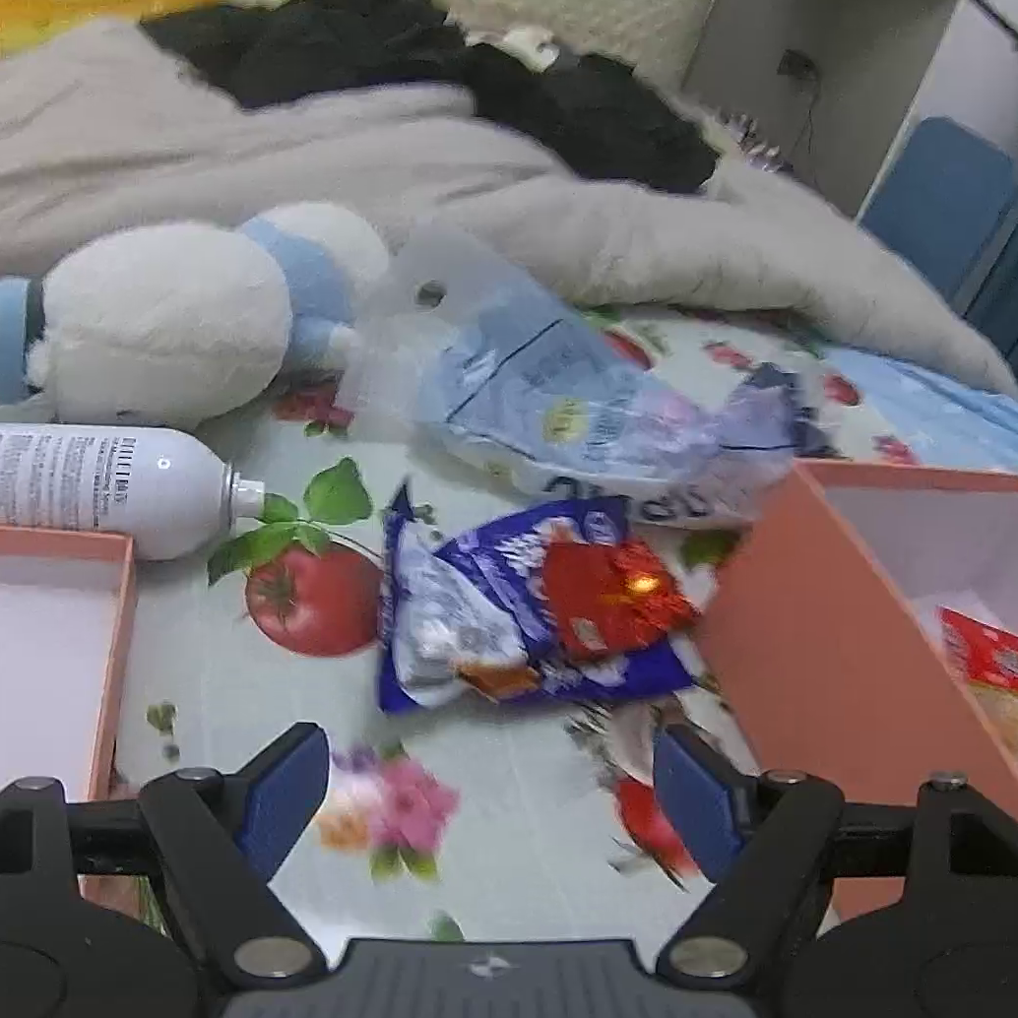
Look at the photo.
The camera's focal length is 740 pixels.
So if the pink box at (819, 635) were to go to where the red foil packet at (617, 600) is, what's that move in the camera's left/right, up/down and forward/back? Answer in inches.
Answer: 3.1 to the left, 0.5 up, 2.5 forward
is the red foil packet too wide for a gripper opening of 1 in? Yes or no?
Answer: Yes
